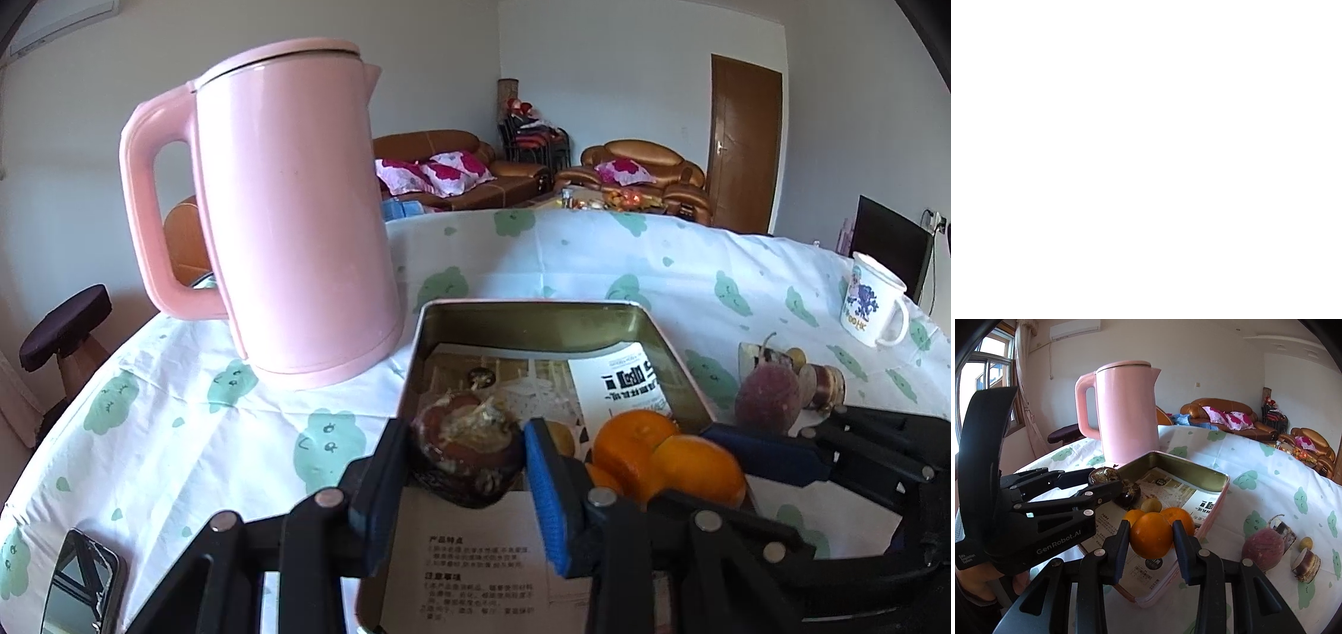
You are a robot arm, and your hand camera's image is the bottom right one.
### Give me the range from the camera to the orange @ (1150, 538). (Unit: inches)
4.0in

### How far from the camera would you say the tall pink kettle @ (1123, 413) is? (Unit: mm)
263mm

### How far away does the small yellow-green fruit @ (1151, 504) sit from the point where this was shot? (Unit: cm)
18.6cm

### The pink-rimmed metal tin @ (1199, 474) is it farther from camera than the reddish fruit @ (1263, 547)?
yes

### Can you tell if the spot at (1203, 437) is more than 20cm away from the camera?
yes

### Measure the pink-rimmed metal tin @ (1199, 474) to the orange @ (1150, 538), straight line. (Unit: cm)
16.1cm

